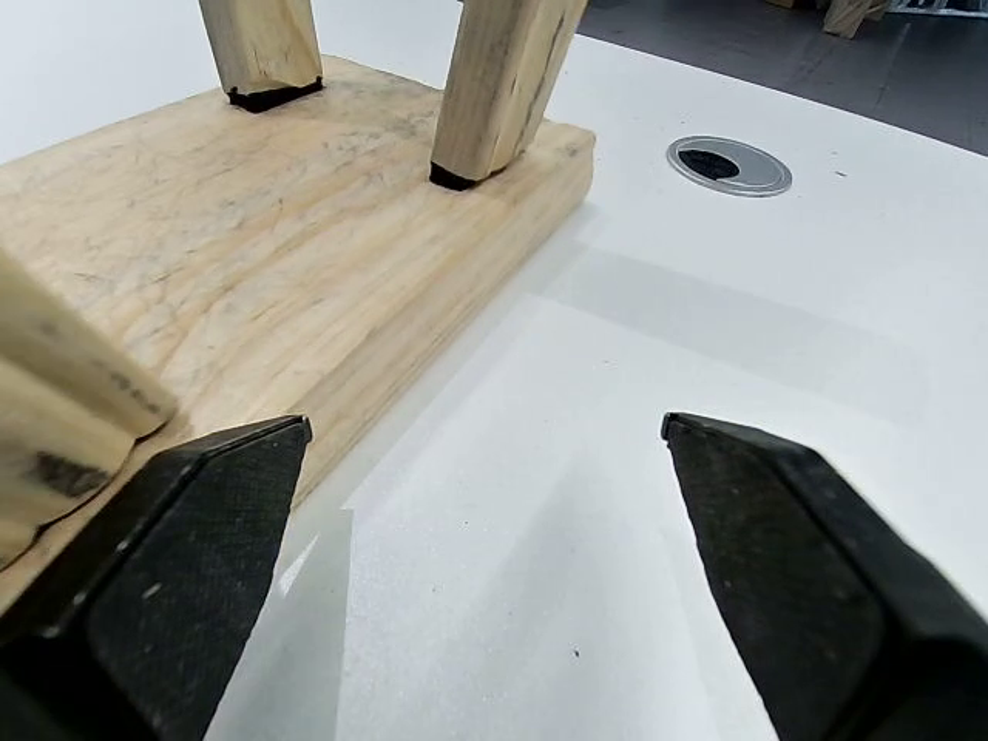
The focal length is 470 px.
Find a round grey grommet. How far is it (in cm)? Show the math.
Pixel: (729, 165)
Edge pixels: (667, 151), (791, 182)
Size in the image = √((791 − 667)² + (182 − 151)²) = 128 px
Physical size ≈ 5.9 cm
Depth = focal length × physical size / size in the image = 470 × 5.9 / 128 = 21.7 cm
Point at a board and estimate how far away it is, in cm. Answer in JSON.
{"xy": [275, 258], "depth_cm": 12.6}
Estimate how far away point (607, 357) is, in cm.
14.6
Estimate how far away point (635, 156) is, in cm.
22.5
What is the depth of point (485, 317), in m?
0.154
